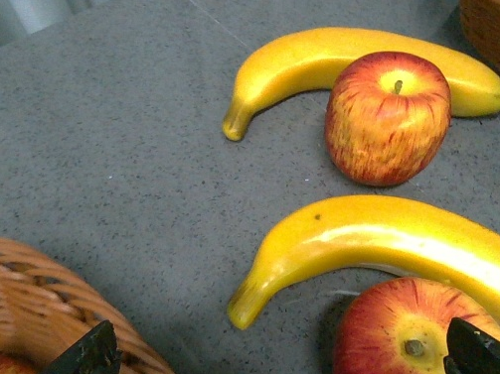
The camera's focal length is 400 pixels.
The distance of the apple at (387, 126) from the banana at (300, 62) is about four inches.
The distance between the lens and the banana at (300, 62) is eleven inches.
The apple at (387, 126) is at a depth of eight inches.
